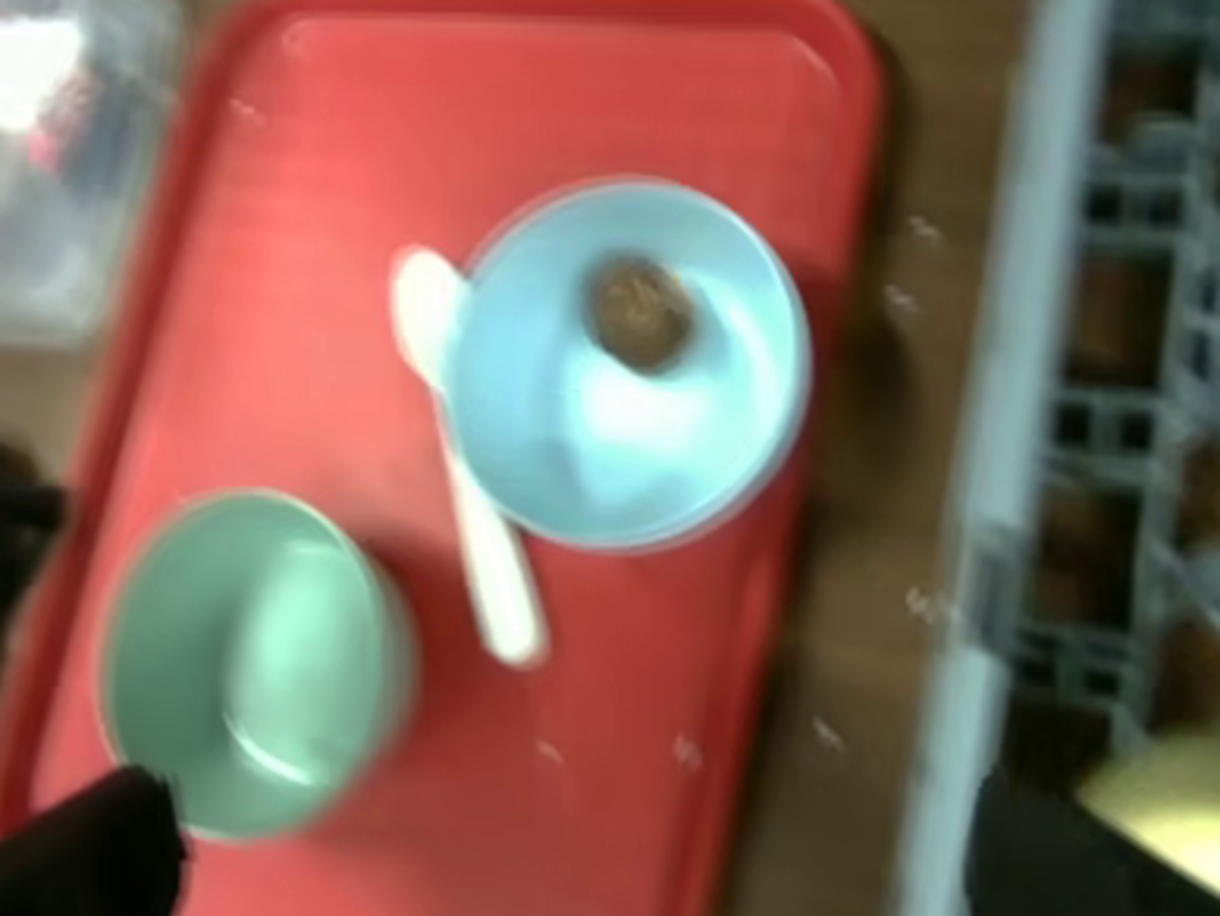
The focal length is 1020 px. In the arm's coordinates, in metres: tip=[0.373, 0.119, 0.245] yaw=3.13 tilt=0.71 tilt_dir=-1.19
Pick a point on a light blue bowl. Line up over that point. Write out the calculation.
Light blue bowl: at (619, 453)
Going straight down, the gripper lands at: (813, 715)
Offset right in the picture ≈ -0.064 m
Offset up in the picture ≈ 0.090 m
Picture right, in the arm's axes = (cos(yaw), sin(yaw)) = (cos(3.13), sin(3.13)) = (-1.000, 0.012)
Picture up, in the arm's axes = (-sin(yaw), cos(yaw)) = (-0.012, -1.000)
Move = offset right * picture right + offset up * picture up = -0.064 * (-1.000, 0.012) + 0.090 * (-0.012, -1.000) = (0.063, -0.091) m
Target = tip + move = (0.373, 0.119) + (0.063, -0.091) = (0.436, 0.028) m
Length of the move = sqrt(0.063^2 + (-0.091)^2) = 0.111 m
Lined up before the move (within 0.02 m)? 0.111 >= 0.02, so no
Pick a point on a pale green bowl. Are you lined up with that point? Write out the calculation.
Pale green bowl: at (255, 688)
Going straight down, the gripper lands at: (813, 715)
Offset right in the picture ≈ -0.213 m
Offset up in the picture ≈ 0.006 m
Picture right, in the arm's axes = (cos(yaw), sin(yaw)) = (cos(3.13), sin(3.13)) = (-1.000, 0.012)
Picture up, in the arm's axes = (-sin(yaw), cos(yaw)) = (-0.012, -1.000)
Move = offset right * picture right + offset up * picture up = -0.213 * (-1.000, 0.012) + 0.006 * (-0.012, -1.000) = (0.213, -0.009) m
Target = tip + move = (0.373, 0.119) + (0.213, -0.009) = (0.586, 0.110) m
Length of the move = sqrt(0.213^2 + (-0.009)^2) = 0.213 m
Lined up (within 0.02 m)? 0.213 >= 0.02, so no
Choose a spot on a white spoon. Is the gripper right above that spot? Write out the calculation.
White spoon: at (431, 290)
Going straight down, the gripper lands at: (813, 715)
Offset right in the picture ≈ -0.138 m
Offset up in the picture ≈ 0.156 m
Picture right, in the arm's axes = (cos(yaw), sin(yaw)) = (cos(3.13), sin(3.13)) = (-1.000, 0.012)
Picture up, in the arm's axes = (-sin(yaw), cos(yaw)) = (-0.012, -1.000)
Move = offset right * picture right + offset up * picture up = -0.138 * (-1.000, 0.012) + 0.156 * (-0.012, -1.000) = (0.136, -0.158) m
Target = tip + move = (0.373, 0.119) + (0.136, -0.158) = (0.509, -0.039) m
Length of the move = sqrt(0.136^2 + (-0.158)^2) = 0.208 m
Lined up (within 0.02 m)? 0.208 >= 0.02, so no
